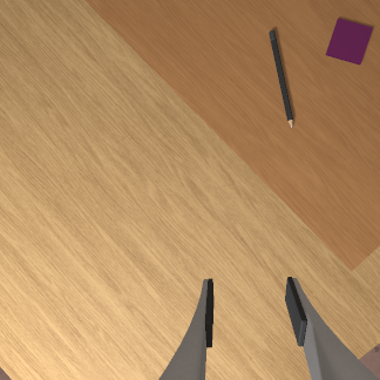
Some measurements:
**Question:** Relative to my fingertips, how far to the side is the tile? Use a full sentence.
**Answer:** Taken left-right from the claw, the tile is located 16 cm to the right.

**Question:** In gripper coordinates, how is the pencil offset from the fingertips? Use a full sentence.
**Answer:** From the current fingertip position, the pencil is reached by moving 7 cm to the right, 10 cm up and 32 cm forward.

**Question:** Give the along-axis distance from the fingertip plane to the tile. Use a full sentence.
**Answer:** The axial distance from the jaws to the tile is 34 cm.

